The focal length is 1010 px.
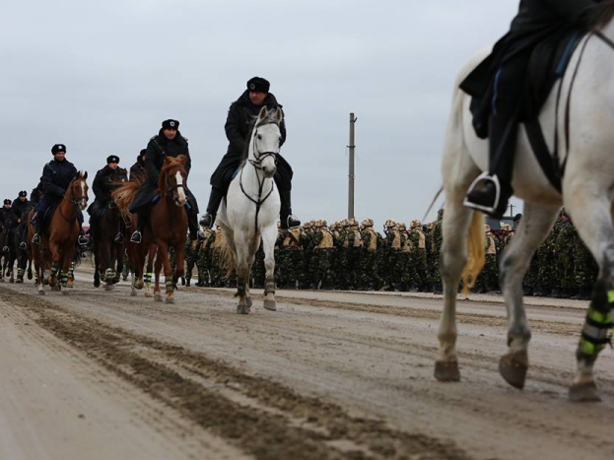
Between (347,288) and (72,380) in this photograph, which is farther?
(347,288)

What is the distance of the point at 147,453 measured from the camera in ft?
15.8

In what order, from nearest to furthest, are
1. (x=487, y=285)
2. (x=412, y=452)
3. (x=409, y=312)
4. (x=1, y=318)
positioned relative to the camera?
(x=412, y=452)
(x=1, y=318)
(x=409, y=312)
(x=487, y=285)

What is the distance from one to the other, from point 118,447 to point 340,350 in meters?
4.49

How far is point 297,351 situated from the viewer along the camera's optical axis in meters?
9.12

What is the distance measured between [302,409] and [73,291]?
60.2 ft

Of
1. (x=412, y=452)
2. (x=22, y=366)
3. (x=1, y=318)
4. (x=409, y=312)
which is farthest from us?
(x=409, y=312)

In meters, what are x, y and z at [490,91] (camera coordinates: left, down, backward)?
(-1.23, -0.94, -6.83)

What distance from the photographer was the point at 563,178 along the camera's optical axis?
5.97 meters

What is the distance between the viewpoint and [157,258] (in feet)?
64.9

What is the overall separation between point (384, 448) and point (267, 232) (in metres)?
10.9

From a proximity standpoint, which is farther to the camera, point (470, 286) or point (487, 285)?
point (487, 285)

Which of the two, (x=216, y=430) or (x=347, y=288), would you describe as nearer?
(x=216, y=430)

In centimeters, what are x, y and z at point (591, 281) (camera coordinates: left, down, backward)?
(-614, 110, -2189)

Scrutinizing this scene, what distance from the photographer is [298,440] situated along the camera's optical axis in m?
4.90

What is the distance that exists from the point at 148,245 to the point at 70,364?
12.4 meters

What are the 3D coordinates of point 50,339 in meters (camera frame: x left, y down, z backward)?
(2.60, 1.11, -10.23)

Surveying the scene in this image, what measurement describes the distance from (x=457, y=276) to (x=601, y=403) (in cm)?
177

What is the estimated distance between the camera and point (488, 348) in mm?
9763

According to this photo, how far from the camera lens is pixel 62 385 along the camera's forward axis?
6.97m

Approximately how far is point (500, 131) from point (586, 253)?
15.9 metres

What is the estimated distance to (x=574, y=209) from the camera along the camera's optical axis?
5687mm

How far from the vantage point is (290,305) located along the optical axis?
1761 cm
